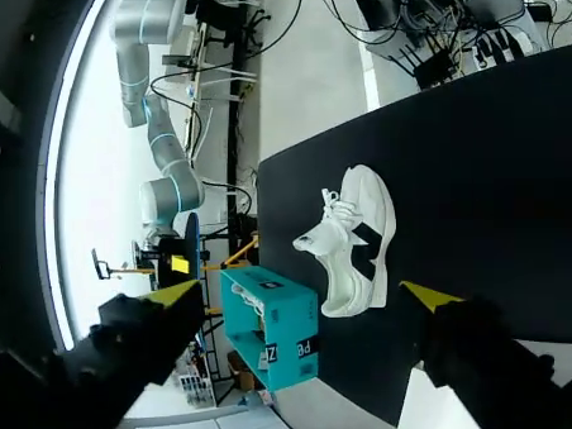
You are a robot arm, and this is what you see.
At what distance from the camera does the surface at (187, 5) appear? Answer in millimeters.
I'd say 2280 millimeters.
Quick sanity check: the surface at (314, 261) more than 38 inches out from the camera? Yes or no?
no
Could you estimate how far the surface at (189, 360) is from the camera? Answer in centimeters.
That's 298.5 centimeters.
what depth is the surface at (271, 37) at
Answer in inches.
Roughly 103.8 inches.
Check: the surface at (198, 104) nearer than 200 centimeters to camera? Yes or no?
no
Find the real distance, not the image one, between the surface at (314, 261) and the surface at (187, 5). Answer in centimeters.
Roughly 327.5 centimeters in a straight line.
